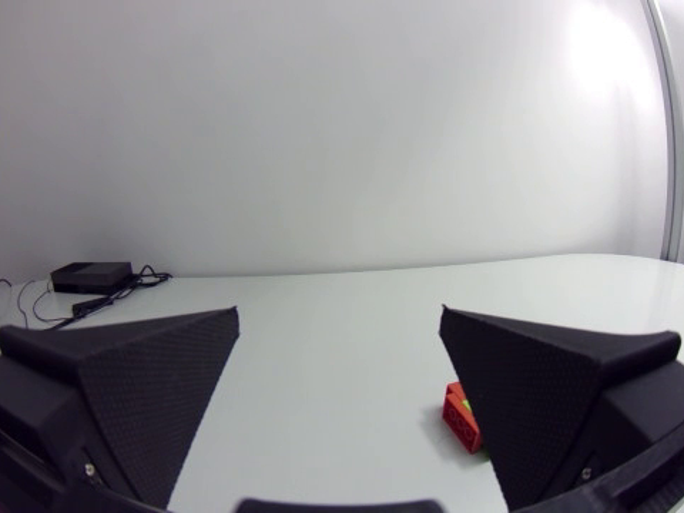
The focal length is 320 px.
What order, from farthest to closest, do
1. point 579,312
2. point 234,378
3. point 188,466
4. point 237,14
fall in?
point 237,14 → point 579,312 → point 234,378 → point 188,466

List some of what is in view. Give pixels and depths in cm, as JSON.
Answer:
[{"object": "black box", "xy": [91, 275], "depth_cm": 62.3}, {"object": "bricks", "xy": [462, 418], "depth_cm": 26.3}]

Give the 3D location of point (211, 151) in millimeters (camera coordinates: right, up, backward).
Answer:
(-311, 245, -698)

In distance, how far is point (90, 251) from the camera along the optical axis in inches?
29.10

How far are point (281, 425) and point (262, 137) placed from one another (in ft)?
2.010

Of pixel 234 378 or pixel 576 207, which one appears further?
pixel 576 207

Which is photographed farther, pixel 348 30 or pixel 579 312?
pixel 348 30

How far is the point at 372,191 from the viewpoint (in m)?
0.754

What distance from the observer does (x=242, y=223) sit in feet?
2.474

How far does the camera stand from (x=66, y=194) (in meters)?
0.682

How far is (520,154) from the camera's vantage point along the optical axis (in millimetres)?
751

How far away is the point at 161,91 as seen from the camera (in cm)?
63.8

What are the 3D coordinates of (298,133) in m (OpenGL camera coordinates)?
(-0.100, 0.282, -0.703)

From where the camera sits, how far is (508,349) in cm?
6.5

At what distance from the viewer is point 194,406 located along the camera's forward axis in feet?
0.250

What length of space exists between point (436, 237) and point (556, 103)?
55.5 cm

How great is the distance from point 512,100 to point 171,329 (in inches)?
36.12

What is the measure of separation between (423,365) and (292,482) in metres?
0.233
